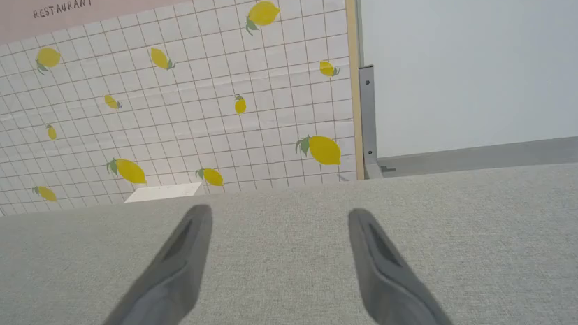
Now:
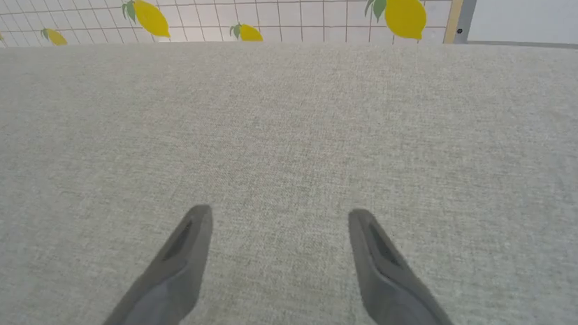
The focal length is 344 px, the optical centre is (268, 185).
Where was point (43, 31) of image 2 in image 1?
[35, 188]
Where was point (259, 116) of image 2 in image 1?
[219, 244]
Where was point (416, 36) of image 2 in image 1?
[336, 162]
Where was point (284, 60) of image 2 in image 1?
[232, 208]
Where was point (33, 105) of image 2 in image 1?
[79, 254]
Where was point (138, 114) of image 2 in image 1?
[150, 252]
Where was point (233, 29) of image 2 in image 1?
[198, 172]
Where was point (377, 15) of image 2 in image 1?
[305, 152]
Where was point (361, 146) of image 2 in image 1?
[271, 253]
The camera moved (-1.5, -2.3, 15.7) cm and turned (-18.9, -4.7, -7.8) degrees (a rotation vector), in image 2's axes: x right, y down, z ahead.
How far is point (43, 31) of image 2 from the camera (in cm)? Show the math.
In image 1: (35, 188)
Lens distortion: too large to triangulate
Depth ≈ 94.4 cm
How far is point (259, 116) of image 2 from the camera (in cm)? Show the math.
In image 1: (219, 244)
Lens distortion: small
Without the rotation = (219, 244) rotated by (18.9, 4.7, 7.8) degrees = (248, 124)
Parallax in x = 248 − 259 = -11 px
Pixels from centre = 248 − 268 = -20 px
Depth = (focal length × move right − pixels from centre × move ahead) / parallax = (344 × (-1.5) − (-20) × 15.7) / (-11) = (-516 − (-314)) / (-11) = -202 / (-11) = 18.4 cm
